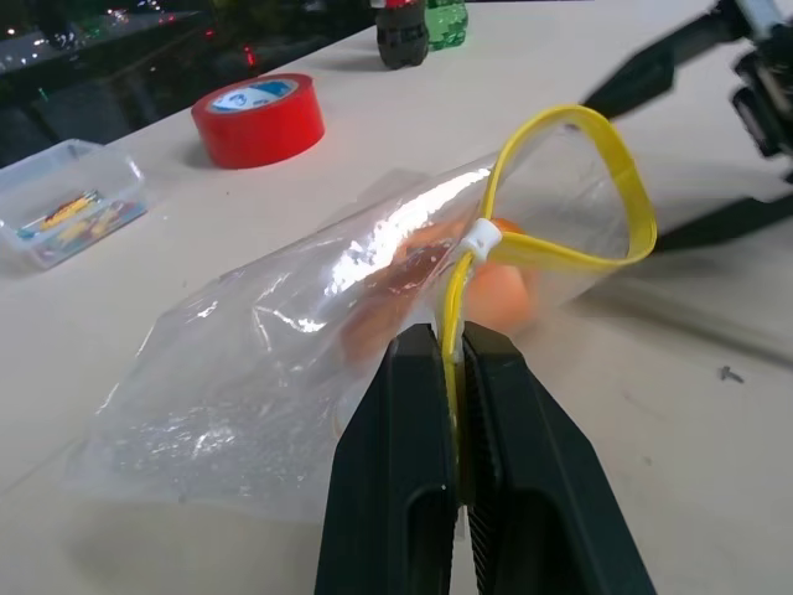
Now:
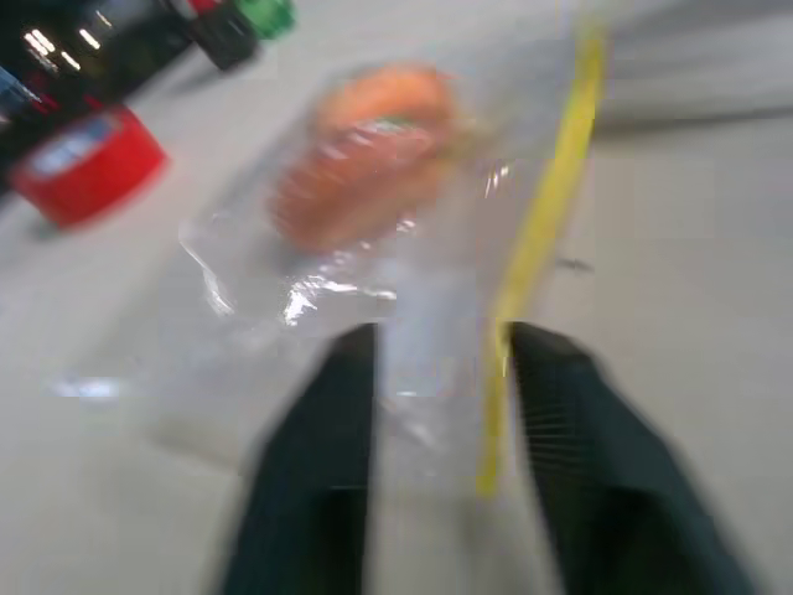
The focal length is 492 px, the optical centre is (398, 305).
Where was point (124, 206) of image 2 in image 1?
[279, 162]
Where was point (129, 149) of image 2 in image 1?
[297, 112]
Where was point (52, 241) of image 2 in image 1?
[207, 170]
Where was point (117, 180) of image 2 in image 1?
[278, 136]
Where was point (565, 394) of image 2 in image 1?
on the gripper
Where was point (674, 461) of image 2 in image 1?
on the gripper
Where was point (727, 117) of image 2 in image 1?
out of view
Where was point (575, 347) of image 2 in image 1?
on the gripper
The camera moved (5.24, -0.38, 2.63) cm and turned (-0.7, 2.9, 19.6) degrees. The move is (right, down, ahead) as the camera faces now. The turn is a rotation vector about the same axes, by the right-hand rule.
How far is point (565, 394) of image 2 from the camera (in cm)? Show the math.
Match in image 1: it moves with the camera, so can't triangulate
Estimated depth ≈ 7.2 cm
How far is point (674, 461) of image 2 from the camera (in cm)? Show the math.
Match in image 1: it moves with the camera, so can't triangulate
Estimated depth ≈ 6.3 cm
